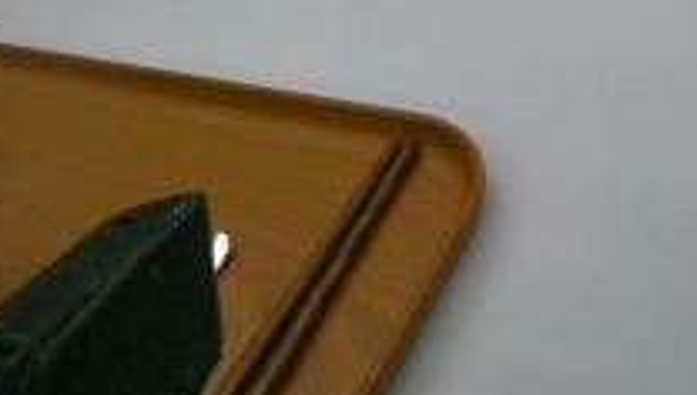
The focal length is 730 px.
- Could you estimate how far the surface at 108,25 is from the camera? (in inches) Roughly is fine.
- Its depth is about 15 in.
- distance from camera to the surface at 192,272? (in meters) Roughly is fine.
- It's about 0.09 m away.
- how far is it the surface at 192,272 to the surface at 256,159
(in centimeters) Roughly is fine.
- I'd say 17 cm.
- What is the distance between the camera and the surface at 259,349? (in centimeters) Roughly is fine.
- It's about 20 cm away.
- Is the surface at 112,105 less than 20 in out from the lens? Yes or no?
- Yes
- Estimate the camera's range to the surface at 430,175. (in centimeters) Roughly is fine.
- Looks like 23 cm.
